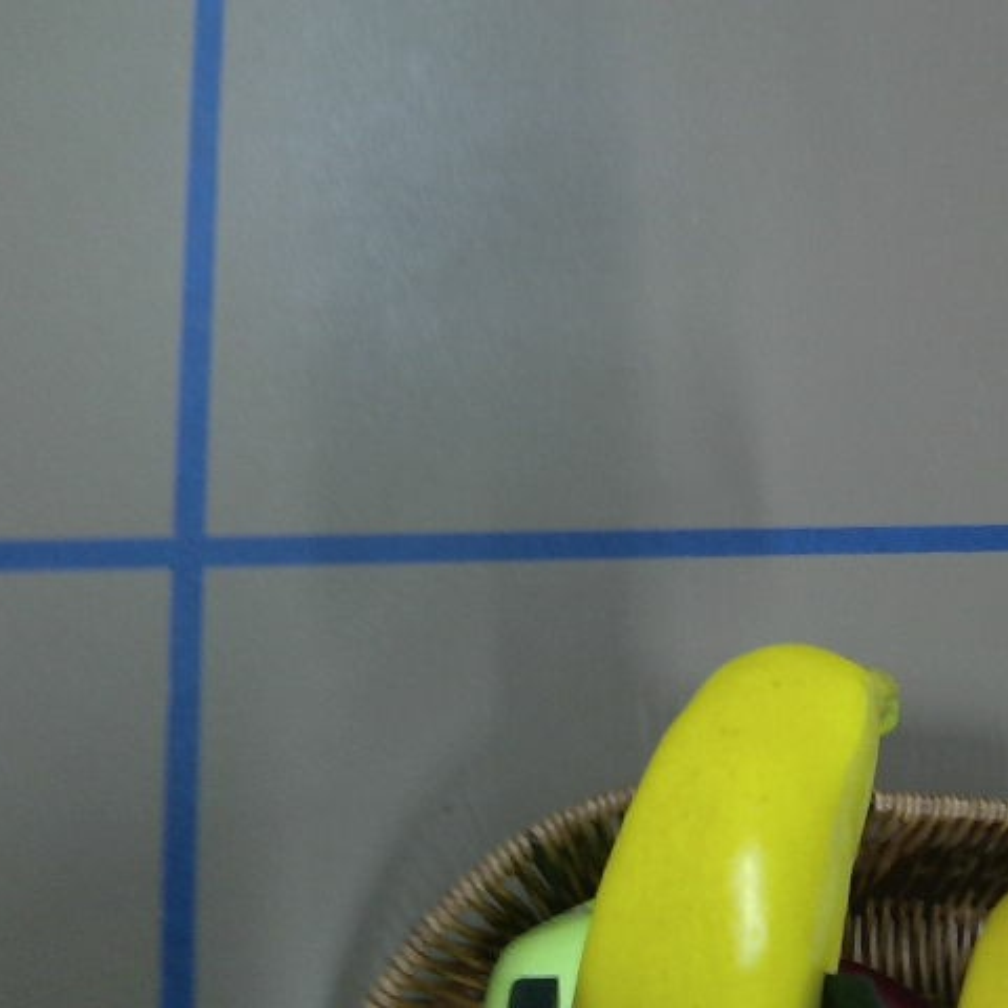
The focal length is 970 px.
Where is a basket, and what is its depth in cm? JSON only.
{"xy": [937, 859], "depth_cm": 31.4}
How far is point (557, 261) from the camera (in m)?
0.357
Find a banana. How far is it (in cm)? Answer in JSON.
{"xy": [723, 887], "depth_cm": 14.7}
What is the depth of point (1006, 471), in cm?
37.0
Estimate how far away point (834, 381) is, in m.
0.366
